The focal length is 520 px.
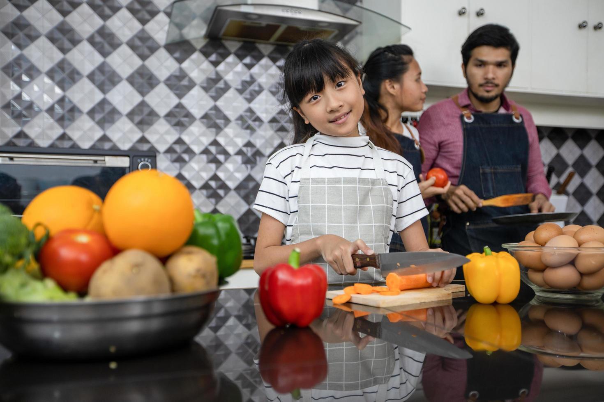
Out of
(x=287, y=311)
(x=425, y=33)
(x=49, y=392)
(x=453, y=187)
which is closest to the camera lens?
(x=49, y=392)

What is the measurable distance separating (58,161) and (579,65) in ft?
8.13

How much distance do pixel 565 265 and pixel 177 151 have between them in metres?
1.88

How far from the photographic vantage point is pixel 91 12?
2287mm

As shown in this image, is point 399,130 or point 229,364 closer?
point 229,364

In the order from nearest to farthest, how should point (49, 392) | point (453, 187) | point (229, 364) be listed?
point (49, 392)
point (229, 364)
point (453, 187)

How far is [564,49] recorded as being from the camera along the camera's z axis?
262 cm

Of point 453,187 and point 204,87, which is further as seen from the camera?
point 204,87

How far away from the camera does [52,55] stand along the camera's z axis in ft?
7.34

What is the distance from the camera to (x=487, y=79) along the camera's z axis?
2.11m

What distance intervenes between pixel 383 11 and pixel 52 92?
1.57 m

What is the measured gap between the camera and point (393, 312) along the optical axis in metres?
0.75

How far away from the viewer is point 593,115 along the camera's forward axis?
9.70 feet

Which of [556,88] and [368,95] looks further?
[556,88]

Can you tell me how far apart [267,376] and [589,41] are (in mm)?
2845

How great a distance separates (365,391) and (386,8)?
7.79 ft

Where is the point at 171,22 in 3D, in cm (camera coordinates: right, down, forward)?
(-56, -76, 222)

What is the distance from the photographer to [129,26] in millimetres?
2328

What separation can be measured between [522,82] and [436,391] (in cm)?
247

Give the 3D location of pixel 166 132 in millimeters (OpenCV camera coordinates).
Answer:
(-619, -314, 2371)

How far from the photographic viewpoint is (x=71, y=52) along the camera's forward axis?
2260mm

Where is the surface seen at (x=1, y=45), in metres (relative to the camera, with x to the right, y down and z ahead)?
(-1.26, -0.65, 2.18)

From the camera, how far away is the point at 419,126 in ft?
7.44
